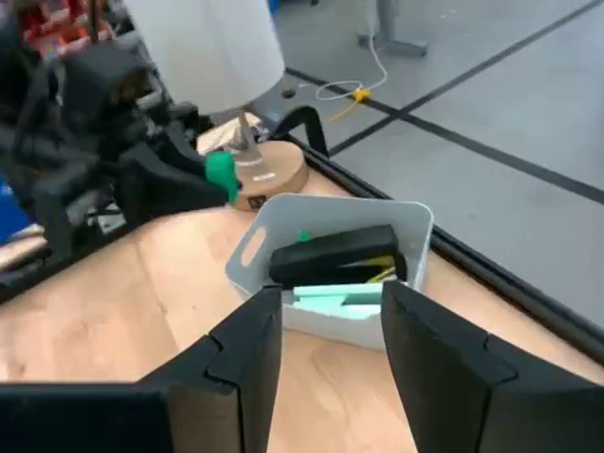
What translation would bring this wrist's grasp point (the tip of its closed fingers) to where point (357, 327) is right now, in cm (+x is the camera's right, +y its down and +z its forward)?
(4.4, 7.5, 26.9)

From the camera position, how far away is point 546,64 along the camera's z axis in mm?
2380

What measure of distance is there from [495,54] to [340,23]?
65.24 inches

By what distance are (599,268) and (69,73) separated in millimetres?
1591

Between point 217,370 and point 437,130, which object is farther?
point 437,130

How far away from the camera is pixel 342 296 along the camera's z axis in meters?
0.422

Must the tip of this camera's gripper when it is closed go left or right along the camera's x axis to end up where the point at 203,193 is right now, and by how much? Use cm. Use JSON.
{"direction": "left", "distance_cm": 8.1}

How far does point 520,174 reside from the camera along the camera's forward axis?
1.777 m

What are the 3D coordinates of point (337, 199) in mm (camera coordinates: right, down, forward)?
(39, -30, 456)

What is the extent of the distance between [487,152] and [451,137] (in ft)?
0.723

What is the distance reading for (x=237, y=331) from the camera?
2.93 inches

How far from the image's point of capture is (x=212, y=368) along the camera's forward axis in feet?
0.201

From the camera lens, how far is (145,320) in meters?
0.508

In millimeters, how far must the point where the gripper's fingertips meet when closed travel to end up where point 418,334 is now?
32

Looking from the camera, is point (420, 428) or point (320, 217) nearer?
point (420, 428)

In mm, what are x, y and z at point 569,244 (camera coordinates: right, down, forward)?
(945, 65, 1454)

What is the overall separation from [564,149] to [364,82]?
1372 millimetres

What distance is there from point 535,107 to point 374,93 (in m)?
0.935

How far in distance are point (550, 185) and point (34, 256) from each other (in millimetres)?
1800

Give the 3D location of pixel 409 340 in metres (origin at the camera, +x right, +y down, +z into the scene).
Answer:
(0.022, 0.024, 0.086)

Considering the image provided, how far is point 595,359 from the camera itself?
350 mm

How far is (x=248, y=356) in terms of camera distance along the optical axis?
0.065 m

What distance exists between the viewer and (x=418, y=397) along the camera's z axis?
0.269ft

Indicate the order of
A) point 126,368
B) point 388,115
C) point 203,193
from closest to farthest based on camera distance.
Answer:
point 203,193 < point 126,368 < point 388,115

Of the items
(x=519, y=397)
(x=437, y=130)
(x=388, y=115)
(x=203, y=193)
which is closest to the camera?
(x=519, y=397)

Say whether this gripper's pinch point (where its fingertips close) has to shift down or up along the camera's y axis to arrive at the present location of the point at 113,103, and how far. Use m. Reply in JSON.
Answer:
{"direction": "up", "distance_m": 0.106}
